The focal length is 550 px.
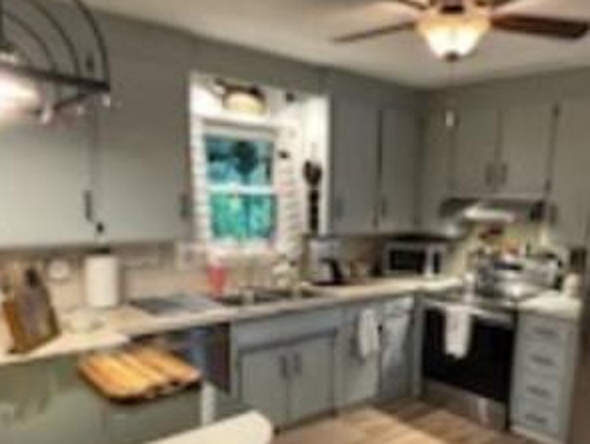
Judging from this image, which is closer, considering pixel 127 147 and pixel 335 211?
pixel 127 147

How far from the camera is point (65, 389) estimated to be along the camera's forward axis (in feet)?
6.04

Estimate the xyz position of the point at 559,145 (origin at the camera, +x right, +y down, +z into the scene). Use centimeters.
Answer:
(172, -49, 346)

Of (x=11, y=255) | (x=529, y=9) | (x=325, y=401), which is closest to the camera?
(x=529, y=9)

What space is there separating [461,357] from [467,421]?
447mm

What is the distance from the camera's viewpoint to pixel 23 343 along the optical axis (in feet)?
7.45

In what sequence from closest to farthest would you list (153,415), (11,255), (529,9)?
(153,415)
(529,9)
(11,255)

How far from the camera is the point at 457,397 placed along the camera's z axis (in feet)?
12.0

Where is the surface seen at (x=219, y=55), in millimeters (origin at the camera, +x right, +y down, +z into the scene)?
(-397, -912, 3375)

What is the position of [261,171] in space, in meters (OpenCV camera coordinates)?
(-0.20, -0.32, 3.95)

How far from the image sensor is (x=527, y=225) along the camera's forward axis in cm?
390

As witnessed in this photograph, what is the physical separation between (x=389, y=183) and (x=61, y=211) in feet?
7.60

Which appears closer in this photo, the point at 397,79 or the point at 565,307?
the point at 565,307

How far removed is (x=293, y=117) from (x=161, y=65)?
1.15 metres

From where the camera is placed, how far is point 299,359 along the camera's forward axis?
3.36 meters

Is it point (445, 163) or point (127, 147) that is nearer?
point (127, 147)

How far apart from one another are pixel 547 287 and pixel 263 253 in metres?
2.00

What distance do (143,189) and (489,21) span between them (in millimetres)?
1917

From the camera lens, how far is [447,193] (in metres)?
4.19

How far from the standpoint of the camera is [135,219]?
308cm

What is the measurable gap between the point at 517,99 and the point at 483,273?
1207 mm

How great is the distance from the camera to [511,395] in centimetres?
331

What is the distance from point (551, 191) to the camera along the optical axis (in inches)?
138
